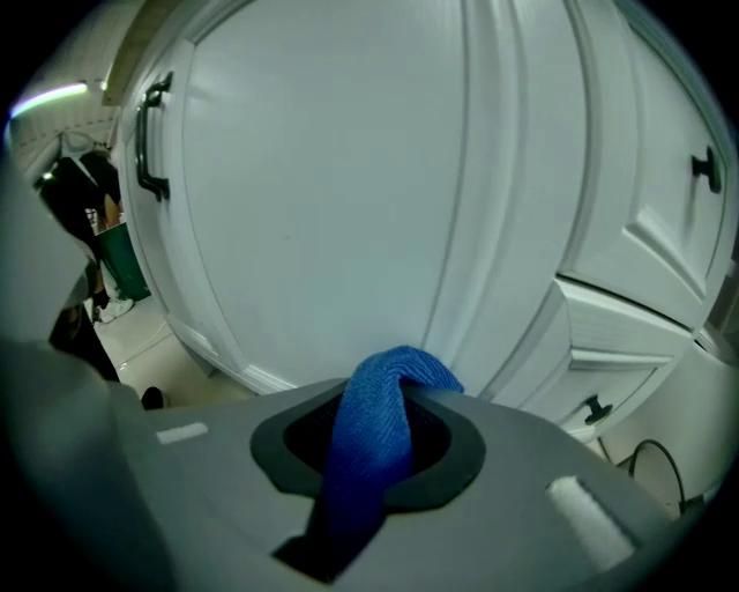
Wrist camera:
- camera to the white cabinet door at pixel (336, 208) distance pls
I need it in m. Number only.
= 0.072
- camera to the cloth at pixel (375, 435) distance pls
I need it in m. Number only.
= 0.057
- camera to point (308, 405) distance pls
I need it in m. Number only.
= 0.063
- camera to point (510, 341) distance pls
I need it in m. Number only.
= 0.077
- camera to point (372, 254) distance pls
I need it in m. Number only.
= 0.079
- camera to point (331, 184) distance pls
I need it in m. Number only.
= 0.067
